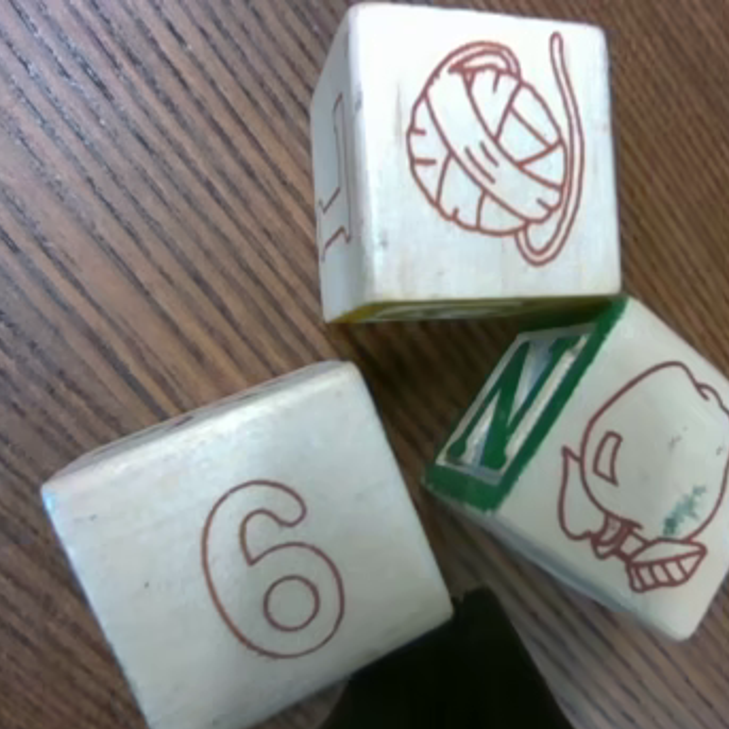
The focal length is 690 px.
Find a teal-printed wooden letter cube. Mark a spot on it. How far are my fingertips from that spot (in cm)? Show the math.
Where the fingertips would meet: at (444, 628), depth ≈ 9.5 cm
Teal-printed wooden letter cube: at (613, 455), depth ≈ 7.7 cm
Ahead = object depth - fingertip depth = 7.7 - 9.5 = -1.8 cm
Right of the fingertips ≈ 1.9 cm
Down from the fingertips ≈ -2.6 cm
Straight-line distance = sqrt(ahead^2 + right^2 + down^2) = sqrt((-1.8)^2 + 1.9^2 + (-2.6)^2) = 3.7 cm
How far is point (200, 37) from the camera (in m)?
0.090
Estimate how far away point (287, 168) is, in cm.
9.4
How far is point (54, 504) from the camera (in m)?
0.060
